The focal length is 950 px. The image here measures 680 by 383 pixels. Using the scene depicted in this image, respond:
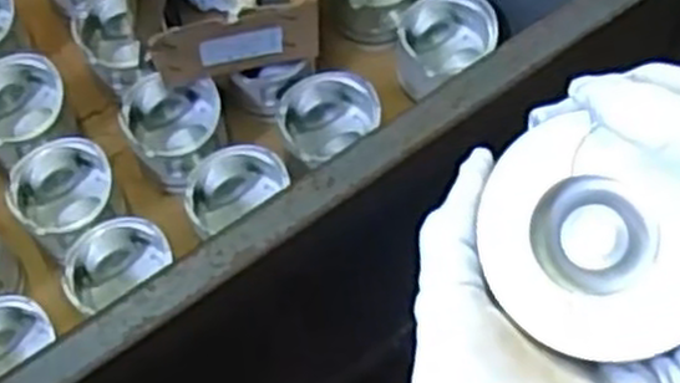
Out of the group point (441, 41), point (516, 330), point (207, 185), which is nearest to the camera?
point (516, 330)

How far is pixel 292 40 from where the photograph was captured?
843mm

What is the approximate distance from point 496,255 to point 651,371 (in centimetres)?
7.0

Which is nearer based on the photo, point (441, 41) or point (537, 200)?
point (537, 200)

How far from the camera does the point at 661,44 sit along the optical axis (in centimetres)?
64.2

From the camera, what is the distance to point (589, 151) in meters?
0.358

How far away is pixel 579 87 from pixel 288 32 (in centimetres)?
50.9

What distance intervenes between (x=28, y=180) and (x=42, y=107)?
7.8 cm

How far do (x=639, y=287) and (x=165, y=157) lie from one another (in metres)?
0.578

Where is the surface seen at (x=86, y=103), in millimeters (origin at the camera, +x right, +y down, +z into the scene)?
(-260, -90, 960)

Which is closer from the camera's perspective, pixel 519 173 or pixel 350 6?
pixel 519 173

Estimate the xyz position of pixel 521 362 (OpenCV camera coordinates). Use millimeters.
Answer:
(63, 59, 338)

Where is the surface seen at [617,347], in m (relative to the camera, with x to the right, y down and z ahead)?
(0.100, 0.056, 0.354)

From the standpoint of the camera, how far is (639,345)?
1.159 feet

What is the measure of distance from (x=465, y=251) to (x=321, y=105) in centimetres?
53.9

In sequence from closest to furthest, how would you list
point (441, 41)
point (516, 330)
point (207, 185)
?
point (516, 330) < point (207, 185) < point (441, 41)

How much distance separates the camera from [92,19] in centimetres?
93.0

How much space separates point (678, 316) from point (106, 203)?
0.599m

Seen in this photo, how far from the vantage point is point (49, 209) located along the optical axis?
2.844 ft

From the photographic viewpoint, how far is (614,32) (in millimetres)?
638

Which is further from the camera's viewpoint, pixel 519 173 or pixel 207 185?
pixel 207 185

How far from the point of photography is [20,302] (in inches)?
30.93

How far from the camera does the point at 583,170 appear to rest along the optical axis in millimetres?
360
